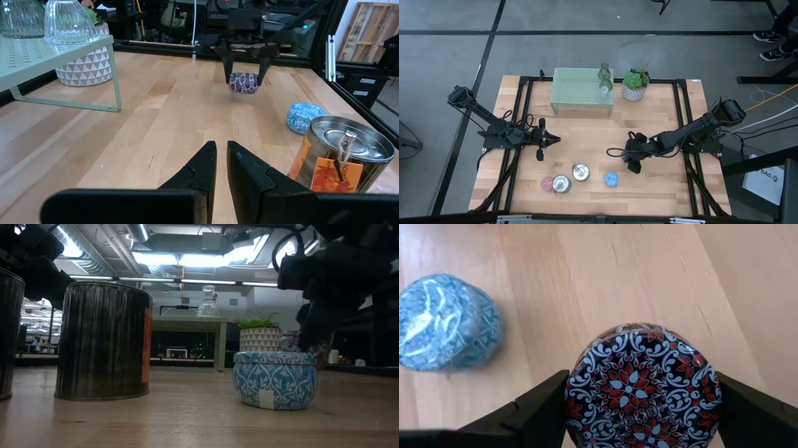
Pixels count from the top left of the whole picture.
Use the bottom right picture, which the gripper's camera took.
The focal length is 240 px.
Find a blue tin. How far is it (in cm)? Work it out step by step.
Pixel: (440, 321)
Endpoints: (443, 274), (443, 371)
Size in pixels = 371 − 274 = 97 px
Actual size ≈ 6.0 cm
Depth = focal length × actual size / size in pixels = 240 × 6.0 / 97 = 14.8 cm
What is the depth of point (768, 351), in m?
0.141
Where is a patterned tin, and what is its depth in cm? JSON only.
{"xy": [642, 397], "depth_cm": 8.4}
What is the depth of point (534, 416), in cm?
6.8
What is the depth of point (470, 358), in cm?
14.7
